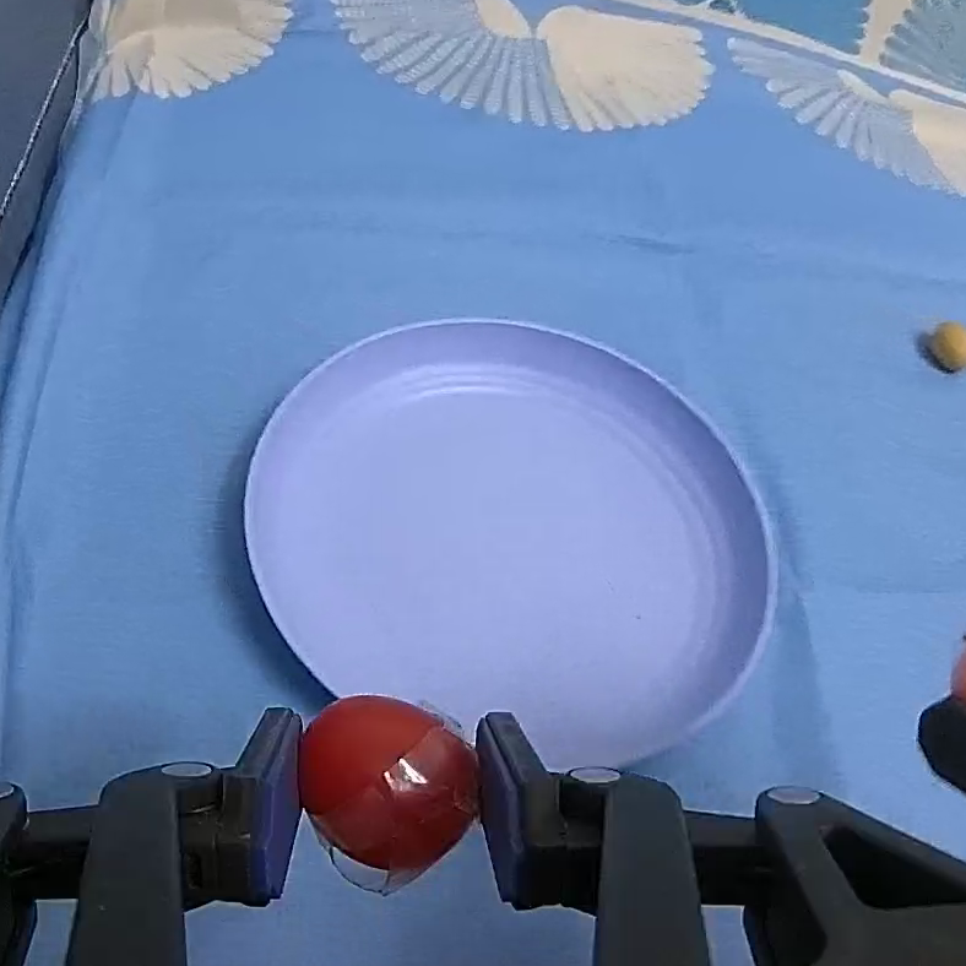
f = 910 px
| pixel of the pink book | pink book not found |
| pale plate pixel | <509, 540> |
